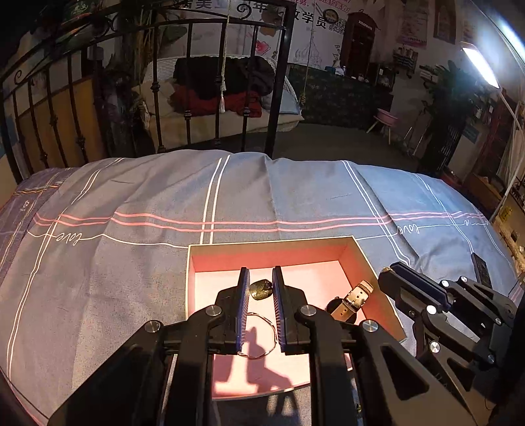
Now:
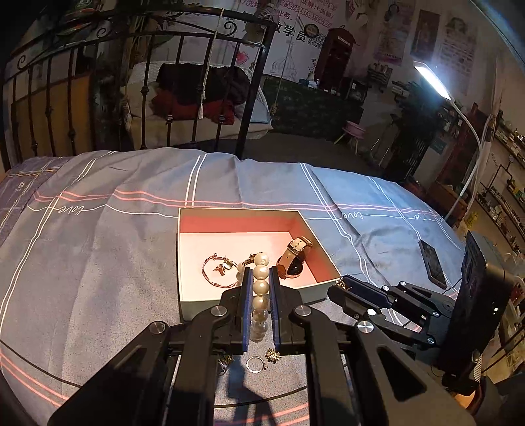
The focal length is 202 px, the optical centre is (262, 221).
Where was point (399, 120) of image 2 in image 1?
[430, 106]
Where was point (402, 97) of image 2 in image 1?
[432, 82]
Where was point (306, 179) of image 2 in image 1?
[352, 183]
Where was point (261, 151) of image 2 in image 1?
[292, 144]
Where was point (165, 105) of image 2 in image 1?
[183, 100]
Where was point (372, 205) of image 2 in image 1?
[425, 212]
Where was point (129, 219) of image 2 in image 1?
[131, 253]
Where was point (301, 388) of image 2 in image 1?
out of view
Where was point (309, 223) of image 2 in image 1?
[363, 247]
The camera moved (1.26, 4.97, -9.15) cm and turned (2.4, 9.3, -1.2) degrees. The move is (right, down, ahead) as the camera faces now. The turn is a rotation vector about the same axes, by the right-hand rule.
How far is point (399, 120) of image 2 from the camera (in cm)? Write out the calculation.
Match in image 1: (430, 106)
Lens distortion: too large to triangulate
Depth ≈ 206.9 cm
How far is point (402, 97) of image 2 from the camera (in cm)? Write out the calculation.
Match in image 1: (432, 82)
Lens distortion: too large to triangulate
Depth ≈ 198.7 cm
